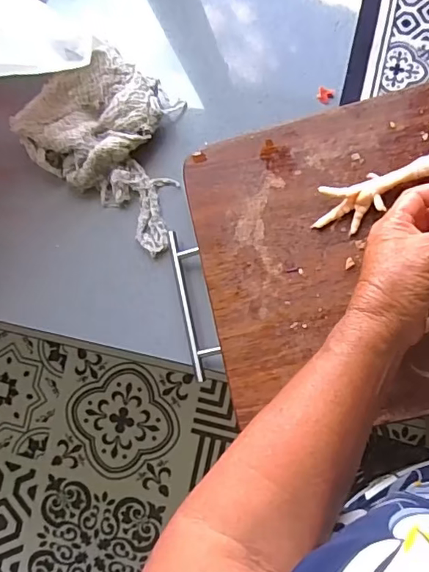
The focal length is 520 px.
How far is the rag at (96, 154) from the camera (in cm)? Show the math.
Edge pixels: (9, 120), (169, 247)
True size ≈ 19.9 cm
Apparent size = √((169 - 9)² + (247 - 120)²) = 204 px
Depth = focal length × true size / apparent size = 520 × 19.9 / 204 = 50.7 cm
